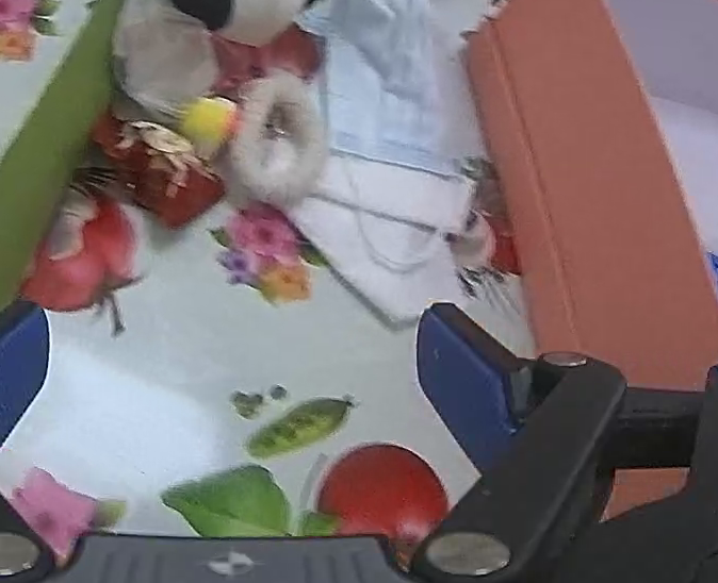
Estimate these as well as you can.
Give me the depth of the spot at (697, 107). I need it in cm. 60.4
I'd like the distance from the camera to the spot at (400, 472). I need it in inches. 14.3
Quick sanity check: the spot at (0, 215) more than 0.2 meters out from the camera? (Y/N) Y
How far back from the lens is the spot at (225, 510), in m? 0.318
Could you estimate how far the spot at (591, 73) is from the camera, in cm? 39.9
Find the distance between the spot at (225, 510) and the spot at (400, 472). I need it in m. 0.085
